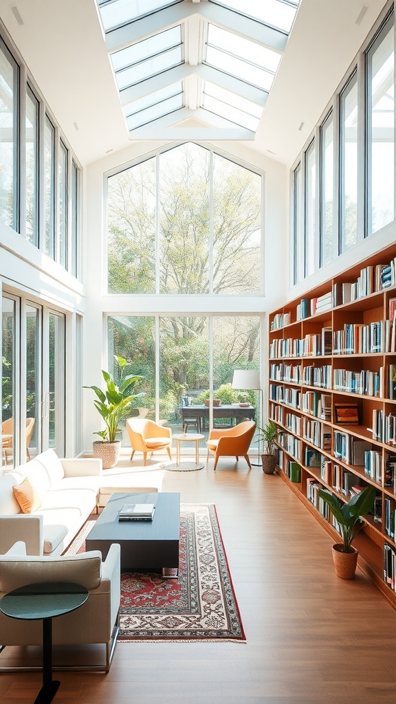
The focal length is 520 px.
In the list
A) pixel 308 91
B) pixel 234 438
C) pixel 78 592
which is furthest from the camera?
pixel 234 438

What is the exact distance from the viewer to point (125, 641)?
3270mm

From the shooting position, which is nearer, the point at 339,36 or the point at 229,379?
the point at 339,36

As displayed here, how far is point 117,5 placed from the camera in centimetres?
574

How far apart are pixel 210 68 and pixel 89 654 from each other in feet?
25.2

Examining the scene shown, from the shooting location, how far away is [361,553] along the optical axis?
4.47 m

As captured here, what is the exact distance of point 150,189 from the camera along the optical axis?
9633 millimetres

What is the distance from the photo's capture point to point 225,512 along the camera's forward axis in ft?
19.7

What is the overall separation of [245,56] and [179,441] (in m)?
5.85

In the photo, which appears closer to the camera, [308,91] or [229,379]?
[308,91]

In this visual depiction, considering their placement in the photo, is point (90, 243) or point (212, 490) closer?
point (212, 490)

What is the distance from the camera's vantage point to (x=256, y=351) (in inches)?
380

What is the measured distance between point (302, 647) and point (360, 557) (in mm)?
1510

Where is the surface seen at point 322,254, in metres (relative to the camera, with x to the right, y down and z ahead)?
(1.72, -1.34, 7.14)

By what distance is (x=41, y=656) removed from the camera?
3090 millimetres

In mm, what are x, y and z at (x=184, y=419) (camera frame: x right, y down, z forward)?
(-248, 1251, 9539)

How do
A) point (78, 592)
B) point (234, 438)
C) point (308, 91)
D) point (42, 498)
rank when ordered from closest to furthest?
point (78, 592) → point (42, 498) → point (308, 91) → point (234, 438)

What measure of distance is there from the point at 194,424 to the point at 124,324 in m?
2.28

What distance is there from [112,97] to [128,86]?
525 mm

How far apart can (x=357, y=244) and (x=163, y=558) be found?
11.9 feet

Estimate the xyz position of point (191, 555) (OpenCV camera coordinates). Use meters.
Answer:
(-0.06, 1.86, 4.70)

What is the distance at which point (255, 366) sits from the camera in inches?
379

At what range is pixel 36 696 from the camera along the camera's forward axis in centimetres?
273
